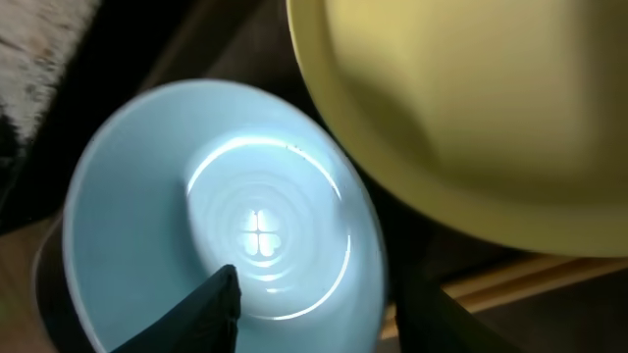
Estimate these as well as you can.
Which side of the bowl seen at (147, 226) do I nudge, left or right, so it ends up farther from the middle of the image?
right
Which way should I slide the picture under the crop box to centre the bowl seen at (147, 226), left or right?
right
